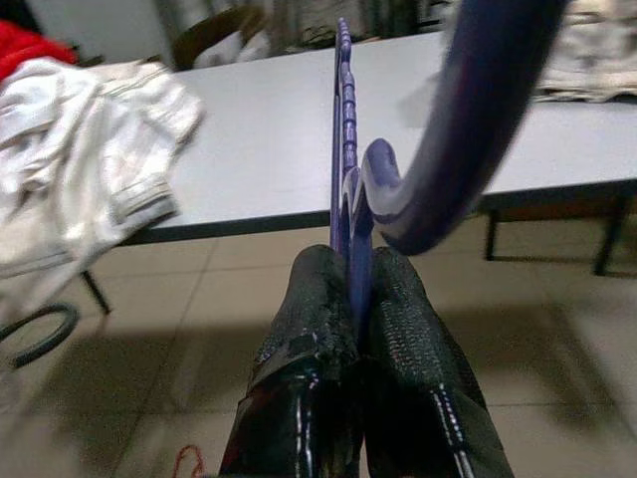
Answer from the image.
- I want to know how far pixel column 607, row 371 is from pixel column 580, row 389. I need it in cm.
- 7.9 centimetres
- Camera distance of pixel column 547, row 389, in cm?
- 87.7 centimetres
- What's the distance from my viewpoint to pixel column 315, row 309, in cm?
- 6.6 centimetres
- I want the depth gap: how far behind pixel column 414, row 299 is pixel column 607, row 371, in cm?
- 81.4 centimetres
- If I drew a straight line from pixel column 315, row 309 to pixel column 567, row 189, how long would it be, in cm?
- 32.7 centimetres
- which of pixel column 140, row 230 and pixel column 580, row 389 does the camera see from farther away
- pixel column 580, row 389
- What's the depth to pixel column 567, row 189, in cm?
- 32.1 centimetres
